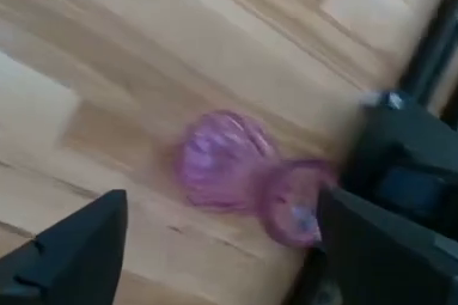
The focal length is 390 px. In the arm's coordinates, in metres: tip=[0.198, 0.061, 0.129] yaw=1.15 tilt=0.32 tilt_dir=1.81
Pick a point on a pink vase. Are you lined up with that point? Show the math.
Pink vase: at (218, 176)
Spot straight below the gripper: (144, 130)
Error right in the image ≈ 0.050 m
Error up in the image ≈ -0.033 m
Image right, in the arm's axes = (cos(yaw), sin(yaw)) = (cos(1.15), sin(1.15)) = (0.408, 0.913)
Image up, in the arm's axes = (-sin(yaw), cos(yaw)) = (-0.913, 0.408)
Move = error right × image right + error up × image up = 0.050 × (0.408, 0.913) + (-0.033) × (-0.913, 0.408) = (0.051, 0.032) m
Goal = tip + move = (0.198, 0.061) + (0.051, 0.032) = (0.249, 0.093) m
Length of the move = √(0.051² + 0.032²) = 0.060 m
Lined up (within 0.02 m)? 0.060 ≥ 0.02, so no
